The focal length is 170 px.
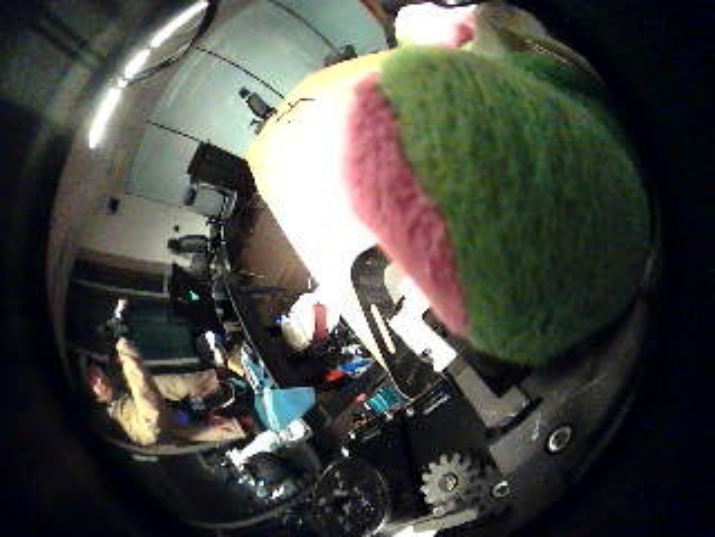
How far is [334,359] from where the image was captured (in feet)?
3.382

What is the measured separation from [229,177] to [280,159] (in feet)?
8.572

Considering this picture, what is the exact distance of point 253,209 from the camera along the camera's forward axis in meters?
2.851

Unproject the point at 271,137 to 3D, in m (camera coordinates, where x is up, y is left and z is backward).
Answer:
(1.040, 0.669, -1.084)

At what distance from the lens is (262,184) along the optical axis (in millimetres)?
957

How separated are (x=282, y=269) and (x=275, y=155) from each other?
1.409 metres

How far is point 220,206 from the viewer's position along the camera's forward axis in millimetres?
2585

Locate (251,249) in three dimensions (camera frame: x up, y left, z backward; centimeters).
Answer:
(24.4, 174.9, -261.9)

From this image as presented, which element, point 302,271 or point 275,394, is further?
point 302,271

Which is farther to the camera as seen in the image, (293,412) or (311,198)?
(311,198)

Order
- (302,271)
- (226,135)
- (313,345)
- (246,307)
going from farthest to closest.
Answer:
(226,135), (302,271), (313,345), (246,307)

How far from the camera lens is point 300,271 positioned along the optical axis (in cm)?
185.0

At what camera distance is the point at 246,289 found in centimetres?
86.1

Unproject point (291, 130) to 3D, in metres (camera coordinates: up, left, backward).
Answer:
(0.893, 0.410, -0.897)

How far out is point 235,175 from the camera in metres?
2.538

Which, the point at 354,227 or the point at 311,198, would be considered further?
the point at 311,198

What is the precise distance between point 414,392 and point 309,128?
1.185 meters

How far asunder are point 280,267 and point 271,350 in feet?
5.269

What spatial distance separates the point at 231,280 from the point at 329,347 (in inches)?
29.46

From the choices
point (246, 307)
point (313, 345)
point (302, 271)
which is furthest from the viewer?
point (302, 271)

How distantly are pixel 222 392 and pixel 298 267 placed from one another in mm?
1462

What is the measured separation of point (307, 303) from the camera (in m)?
1.112

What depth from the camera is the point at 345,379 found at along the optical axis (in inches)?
35.61
